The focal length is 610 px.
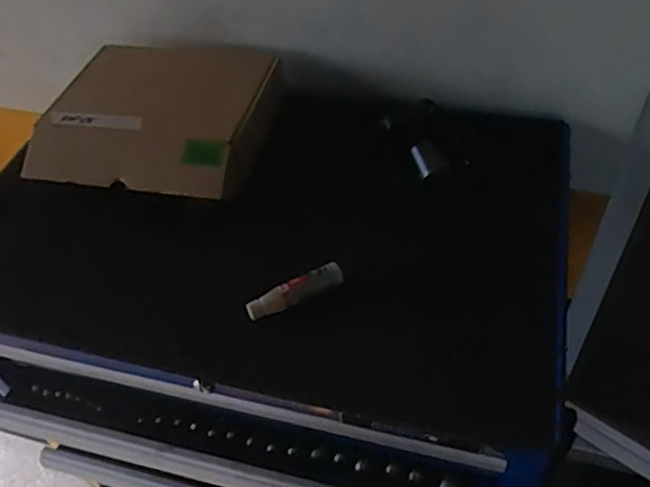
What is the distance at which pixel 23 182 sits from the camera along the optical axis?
725 millimetres

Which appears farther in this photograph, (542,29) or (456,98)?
(456,98)

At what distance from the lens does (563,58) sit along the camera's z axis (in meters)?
0.751

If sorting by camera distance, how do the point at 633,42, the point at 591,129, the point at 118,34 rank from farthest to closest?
the point at 118,34, the point at 591,129, the point at 633,42

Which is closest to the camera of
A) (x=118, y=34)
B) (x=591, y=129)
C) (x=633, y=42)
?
(x=633, y=42)

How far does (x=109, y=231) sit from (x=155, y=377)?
0.669 ft

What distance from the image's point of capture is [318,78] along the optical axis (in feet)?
2.645

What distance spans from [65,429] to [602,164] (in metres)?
0.753

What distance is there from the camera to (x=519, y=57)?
77.5 centimetres

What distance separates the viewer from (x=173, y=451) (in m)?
0.667

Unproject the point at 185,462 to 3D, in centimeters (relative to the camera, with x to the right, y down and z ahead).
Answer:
(-15.4, 24.2, 66.8)

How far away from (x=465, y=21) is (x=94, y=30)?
0.552 m

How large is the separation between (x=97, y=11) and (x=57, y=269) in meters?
0.396

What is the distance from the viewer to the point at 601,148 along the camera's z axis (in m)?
0.799

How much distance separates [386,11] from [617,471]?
1124mm

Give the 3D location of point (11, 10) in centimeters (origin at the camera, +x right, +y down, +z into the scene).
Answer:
(-40.8, -30.3, 78.9)

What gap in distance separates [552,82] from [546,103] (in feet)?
0.091

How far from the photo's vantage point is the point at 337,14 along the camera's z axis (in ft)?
2.540

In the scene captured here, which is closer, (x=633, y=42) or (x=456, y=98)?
(x=633, y=42)

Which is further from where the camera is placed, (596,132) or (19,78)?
(19,78)

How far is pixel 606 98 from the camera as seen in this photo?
75.3 centimetres

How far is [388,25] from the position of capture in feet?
2.626

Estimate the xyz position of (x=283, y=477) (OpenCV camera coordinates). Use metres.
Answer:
(-0.045, 0.253, 0.653)
